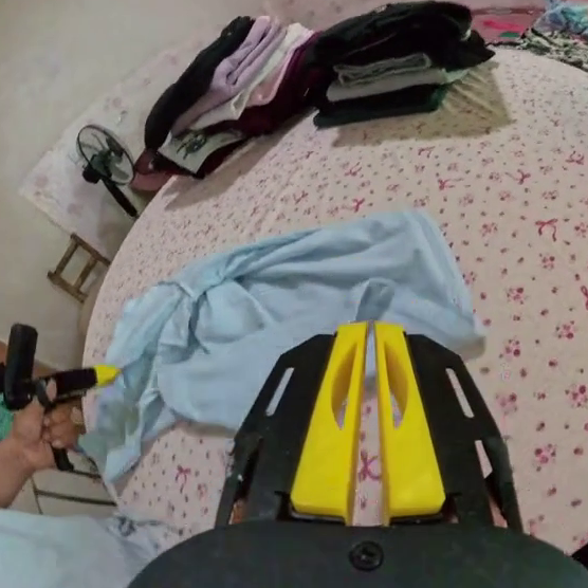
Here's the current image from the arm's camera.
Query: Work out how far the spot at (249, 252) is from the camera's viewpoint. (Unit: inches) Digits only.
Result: 15.8
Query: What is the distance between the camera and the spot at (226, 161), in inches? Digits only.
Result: 31.4
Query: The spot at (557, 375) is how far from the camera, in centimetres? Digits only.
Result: 16.1
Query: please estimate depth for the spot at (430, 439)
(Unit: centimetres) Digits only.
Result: 6.3
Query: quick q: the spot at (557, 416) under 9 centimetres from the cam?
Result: No
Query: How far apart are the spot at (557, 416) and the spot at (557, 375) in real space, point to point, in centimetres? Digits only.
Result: 3.3
